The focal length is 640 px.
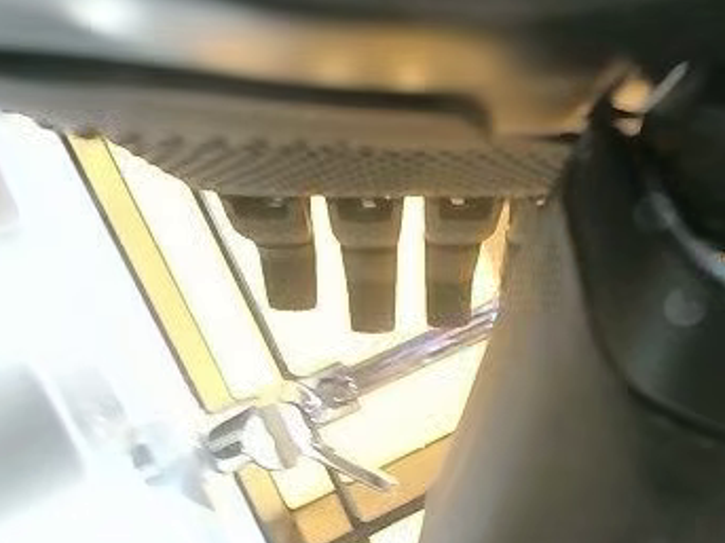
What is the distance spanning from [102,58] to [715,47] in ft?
0.162

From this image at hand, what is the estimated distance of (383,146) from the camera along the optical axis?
0.221 feet

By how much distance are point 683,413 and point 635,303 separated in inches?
0.40

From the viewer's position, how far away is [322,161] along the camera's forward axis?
7.5 cm

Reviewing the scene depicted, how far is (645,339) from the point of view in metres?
0.050

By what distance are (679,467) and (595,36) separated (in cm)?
3.6

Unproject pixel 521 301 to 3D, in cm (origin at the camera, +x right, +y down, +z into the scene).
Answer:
(1.5, 0.3, 6.1)

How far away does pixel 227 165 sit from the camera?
0.080m

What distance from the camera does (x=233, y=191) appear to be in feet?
0.297

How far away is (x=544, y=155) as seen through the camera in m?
0.067

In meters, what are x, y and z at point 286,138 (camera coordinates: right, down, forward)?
(-0.007, -0.013, 0.069)

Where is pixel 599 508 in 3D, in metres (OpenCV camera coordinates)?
(0.022, 0.022, 0.056)

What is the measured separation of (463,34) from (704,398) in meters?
0.035

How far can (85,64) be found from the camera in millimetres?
62

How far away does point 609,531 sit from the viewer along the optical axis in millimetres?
56

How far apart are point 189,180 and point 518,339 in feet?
0.155

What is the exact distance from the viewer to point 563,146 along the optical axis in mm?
62
